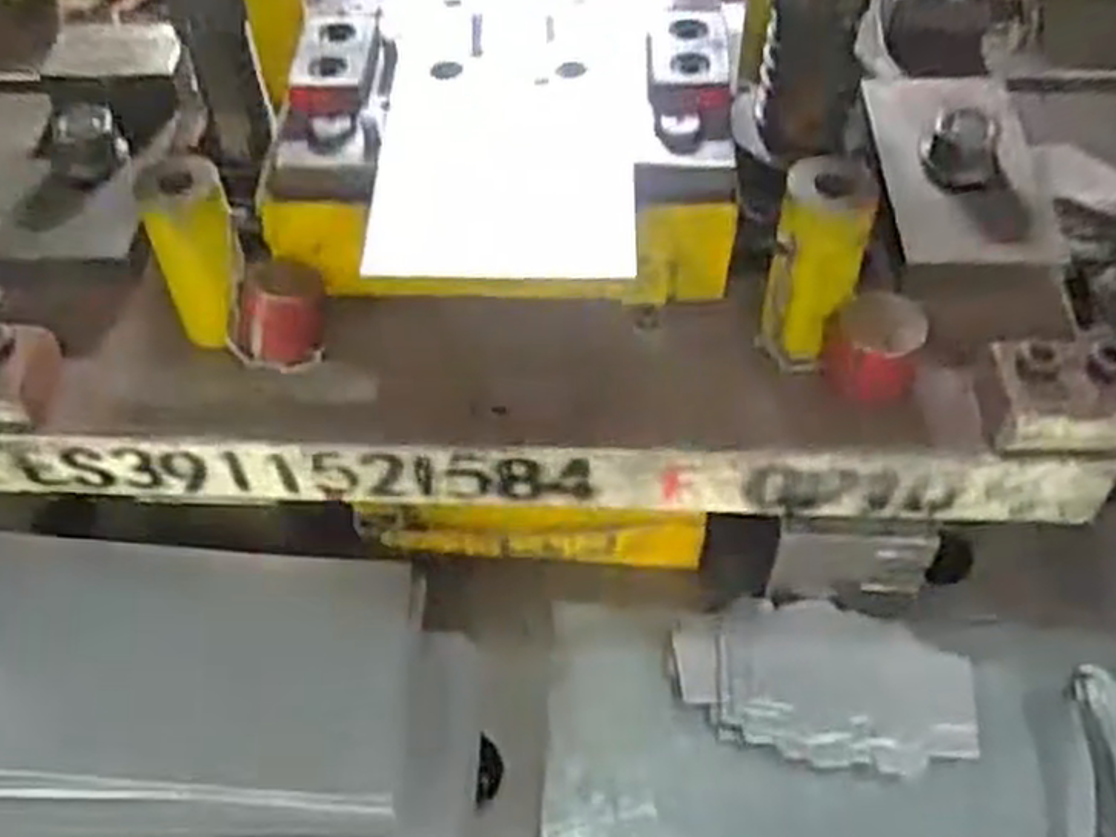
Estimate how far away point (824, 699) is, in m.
0.56
